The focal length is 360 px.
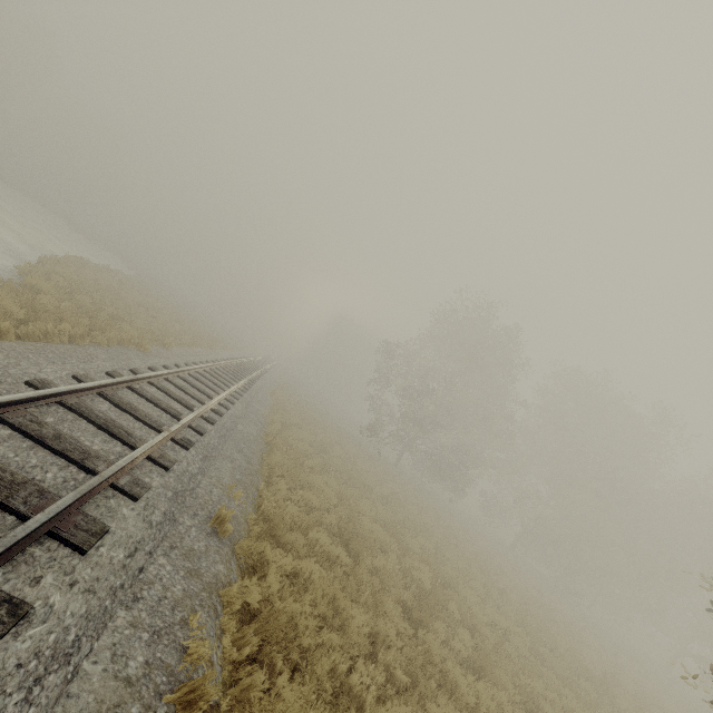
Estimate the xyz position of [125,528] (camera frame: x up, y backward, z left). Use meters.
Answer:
(-1.99, -4.11, 2.67)

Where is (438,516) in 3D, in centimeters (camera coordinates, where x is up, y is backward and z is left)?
(-1092, -2434, -559)

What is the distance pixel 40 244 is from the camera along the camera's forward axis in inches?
870

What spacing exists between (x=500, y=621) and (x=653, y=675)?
64.1ft

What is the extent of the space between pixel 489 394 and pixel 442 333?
6947 mm

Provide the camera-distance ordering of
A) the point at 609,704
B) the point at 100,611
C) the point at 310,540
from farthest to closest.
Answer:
1. the point at 609,704
2. the point at 310,540
3. the point at 100,611

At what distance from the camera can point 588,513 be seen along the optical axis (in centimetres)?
3091

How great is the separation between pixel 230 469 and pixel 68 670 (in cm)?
545

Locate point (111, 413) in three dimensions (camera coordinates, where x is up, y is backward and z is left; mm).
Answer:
(-1030, -6398, 4389)

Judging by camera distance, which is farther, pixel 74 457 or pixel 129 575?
pixel 74 457

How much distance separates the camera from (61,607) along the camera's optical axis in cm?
289

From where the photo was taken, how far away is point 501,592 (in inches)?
598

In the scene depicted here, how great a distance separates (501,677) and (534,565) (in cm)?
3396

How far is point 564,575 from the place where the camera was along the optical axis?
94.1 ft

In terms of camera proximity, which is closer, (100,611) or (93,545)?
(100,611)

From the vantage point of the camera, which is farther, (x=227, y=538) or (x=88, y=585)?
(x=227, y=538)

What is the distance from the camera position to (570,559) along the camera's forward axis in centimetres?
2845

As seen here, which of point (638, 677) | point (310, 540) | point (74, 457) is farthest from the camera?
point (638, 677)

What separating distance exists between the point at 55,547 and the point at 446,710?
601 centimetres

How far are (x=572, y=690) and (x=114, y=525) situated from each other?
12205 mm
